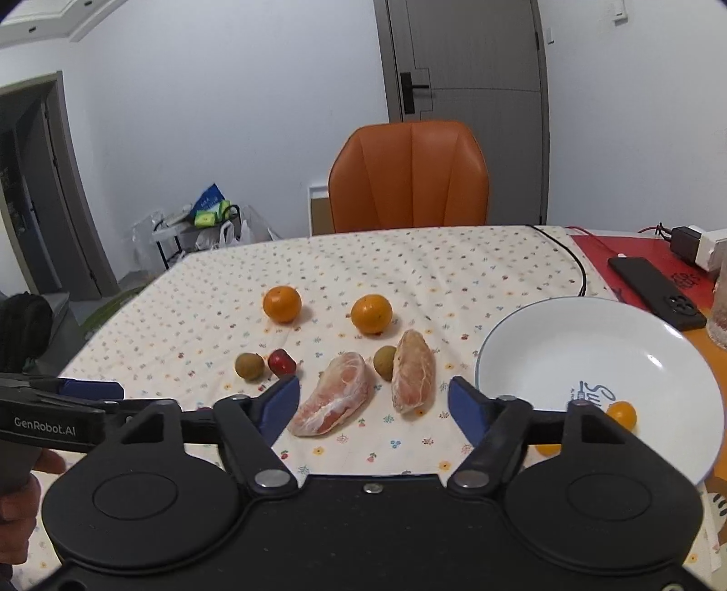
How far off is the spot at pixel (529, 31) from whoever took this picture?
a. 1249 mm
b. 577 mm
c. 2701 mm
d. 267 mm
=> a
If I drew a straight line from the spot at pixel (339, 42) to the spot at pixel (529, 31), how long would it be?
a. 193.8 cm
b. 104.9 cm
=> b
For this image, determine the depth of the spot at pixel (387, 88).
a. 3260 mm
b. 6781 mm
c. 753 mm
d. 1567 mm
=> d
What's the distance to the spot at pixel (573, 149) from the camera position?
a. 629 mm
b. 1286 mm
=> b
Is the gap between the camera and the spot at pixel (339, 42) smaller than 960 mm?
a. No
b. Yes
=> a
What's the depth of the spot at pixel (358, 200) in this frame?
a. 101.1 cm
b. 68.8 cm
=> a
